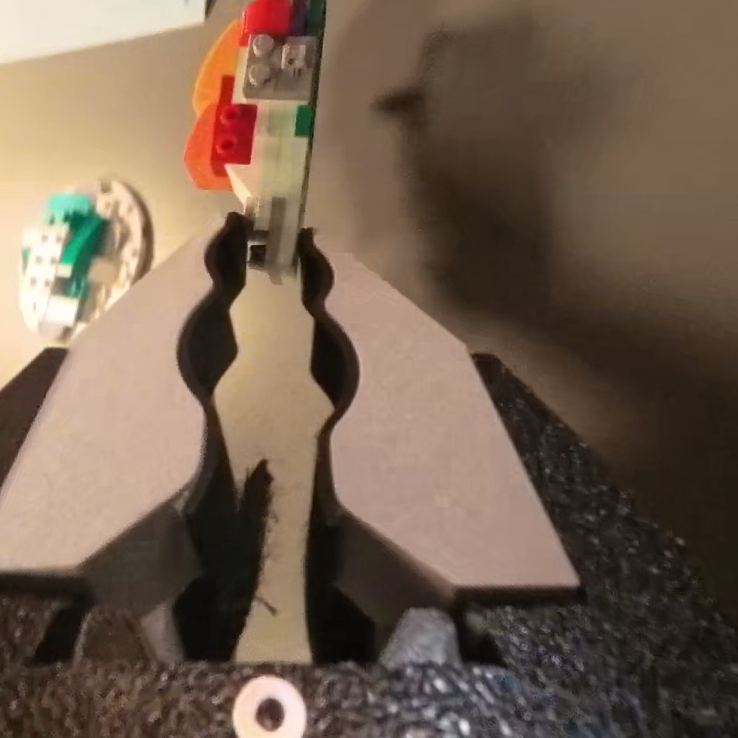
What is the Euclidean distance between the surface at x=435, y=84 and the surface at x=317, y=627? Give it in inches. Number only.
5.7
What is the Euclidean distance between the surface at x=715, y=261 and the surface at x=84, y=672? Give it in inches. Number only.
5.3
What is the Euclidean distance between the surface at x=85, y=540 and the surface at x=166, y=427? Give it in inches. Number only.
0.7
the depth at the surface at x=351, y=555? Give it in inches. Number only.
2.9
Determine whether the surface at x=435, y=84 is located at a distance greater than 10 inches from the camera. Answer yes or no.
no
